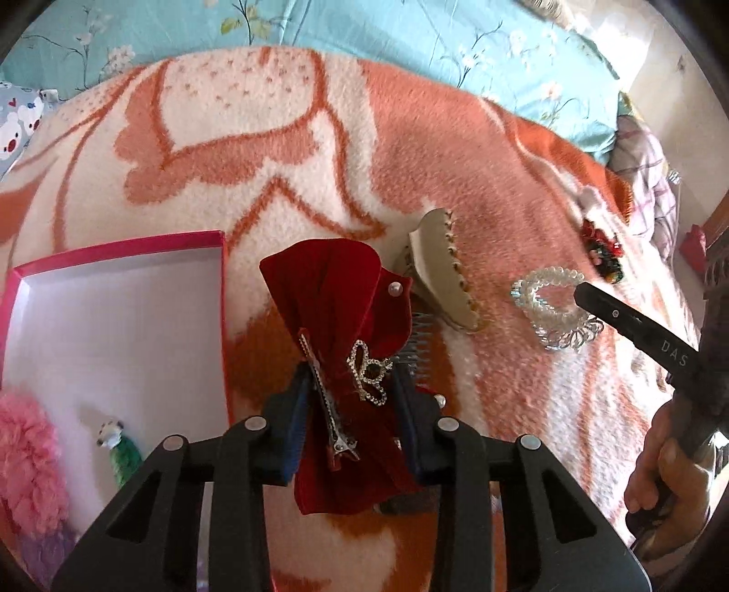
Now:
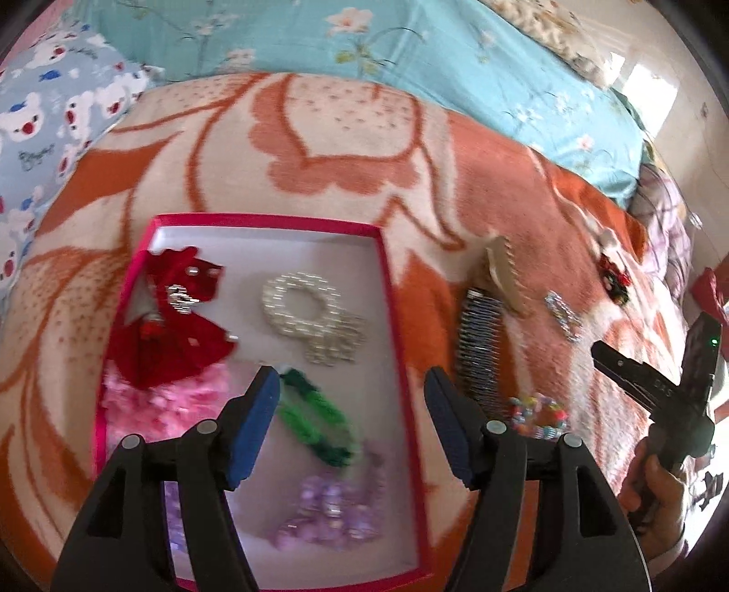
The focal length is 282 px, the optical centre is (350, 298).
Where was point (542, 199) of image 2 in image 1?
[501, 155]
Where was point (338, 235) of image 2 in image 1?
[176, 253]
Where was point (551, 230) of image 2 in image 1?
[516, 193]
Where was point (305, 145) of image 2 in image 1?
[170, 138]
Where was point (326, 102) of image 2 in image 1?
[205, 81]
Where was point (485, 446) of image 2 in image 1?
on the gripper
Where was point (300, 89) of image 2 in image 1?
[177, 74]
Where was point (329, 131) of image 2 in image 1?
[204, 114]
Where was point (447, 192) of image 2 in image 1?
[360, 160]
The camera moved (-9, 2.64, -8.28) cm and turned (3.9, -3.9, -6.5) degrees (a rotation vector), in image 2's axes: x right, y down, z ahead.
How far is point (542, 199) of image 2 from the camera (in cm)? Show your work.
Match in image 1: (501, 155)
Lens distortion: too large to triangulate
Estimated depth ≈ 39.5 cm
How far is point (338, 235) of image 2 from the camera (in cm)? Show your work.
Match in image 1: (176, 253)
Lens distortion: too large to triangulate
Estimated depth ≈ 25.2 cm
